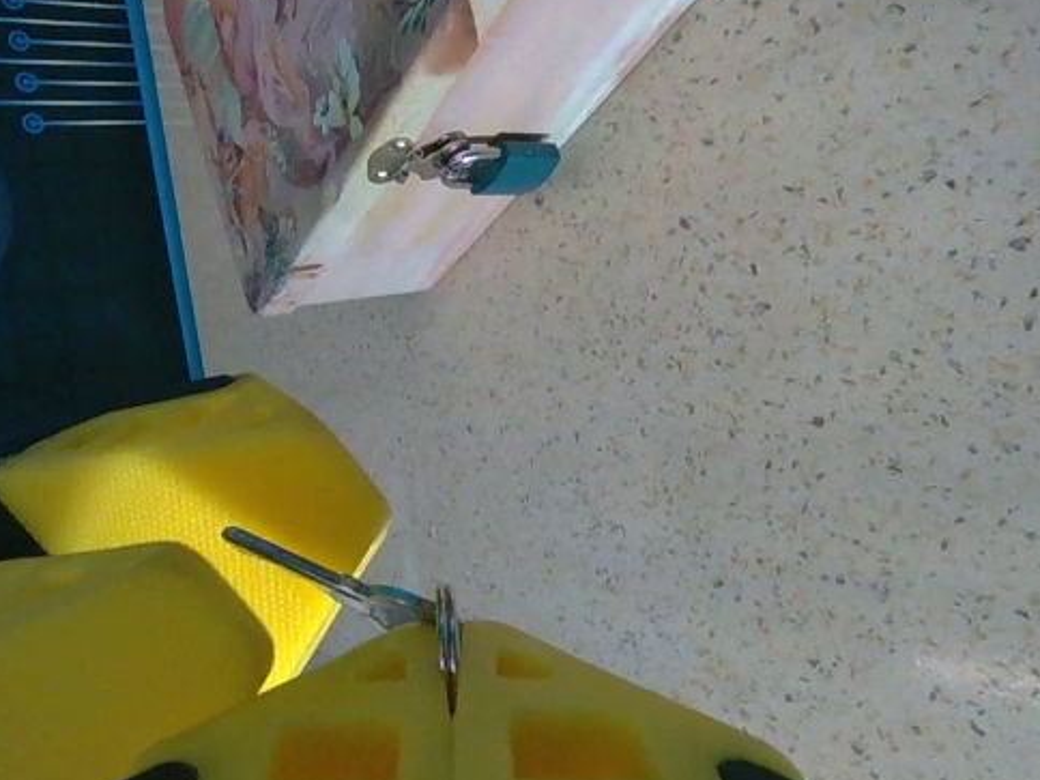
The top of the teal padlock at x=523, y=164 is 1.7 inches above the countertop.
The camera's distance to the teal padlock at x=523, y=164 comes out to 11.4 inches.
